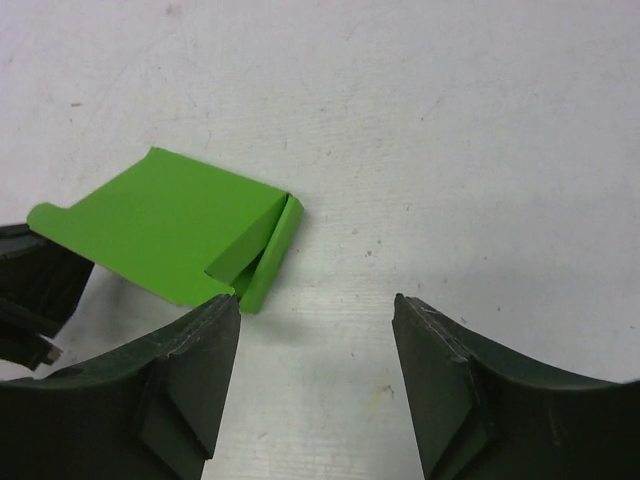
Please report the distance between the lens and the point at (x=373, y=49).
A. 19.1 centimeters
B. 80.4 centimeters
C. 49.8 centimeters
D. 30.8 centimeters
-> D
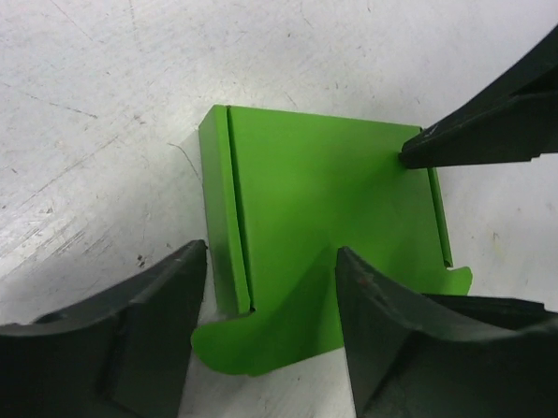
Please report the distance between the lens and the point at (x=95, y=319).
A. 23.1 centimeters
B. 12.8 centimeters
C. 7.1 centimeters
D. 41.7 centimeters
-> C
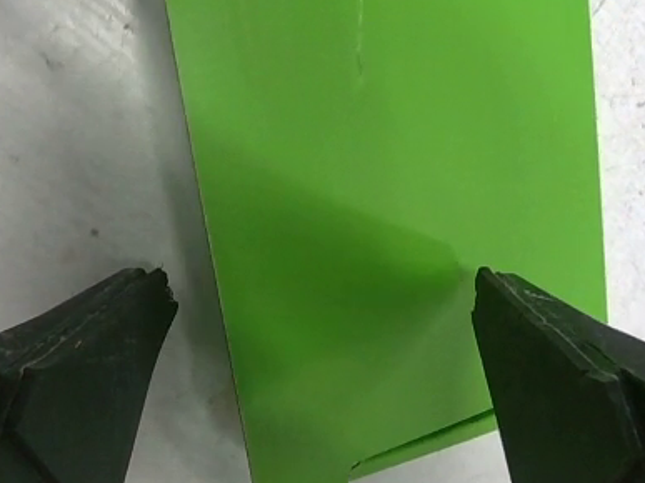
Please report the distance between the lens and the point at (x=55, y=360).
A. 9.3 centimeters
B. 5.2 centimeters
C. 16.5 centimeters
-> A
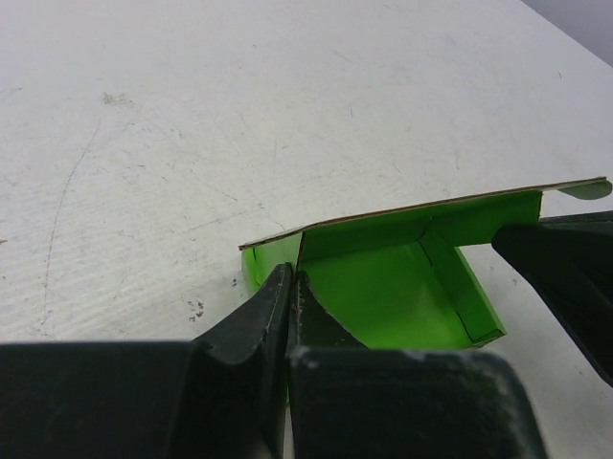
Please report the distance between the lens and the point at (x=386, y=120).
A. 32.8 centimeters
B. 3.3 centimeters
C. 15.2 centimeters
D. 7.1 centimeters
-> A
